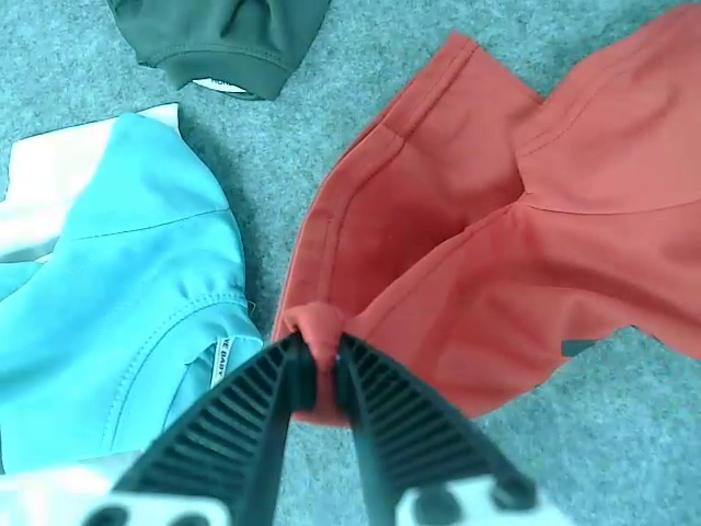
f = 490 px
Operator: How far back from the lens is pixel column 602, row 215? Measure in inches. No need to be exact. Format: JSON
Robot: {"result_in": 9}
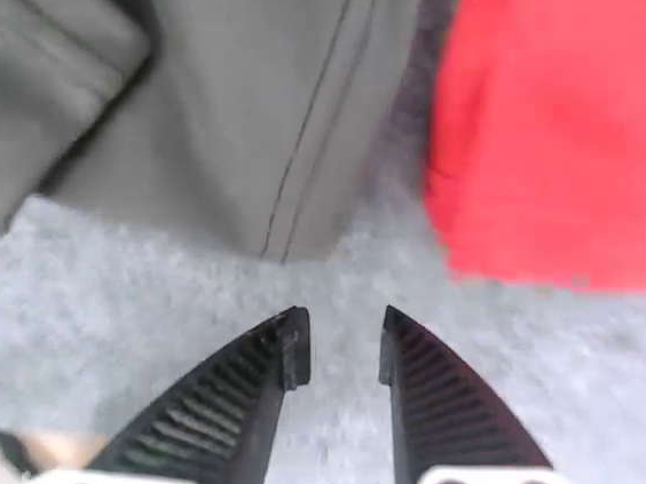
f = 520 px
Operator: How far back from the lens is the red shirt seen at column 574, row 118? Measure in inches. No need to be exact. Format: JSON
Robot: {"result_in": 4}
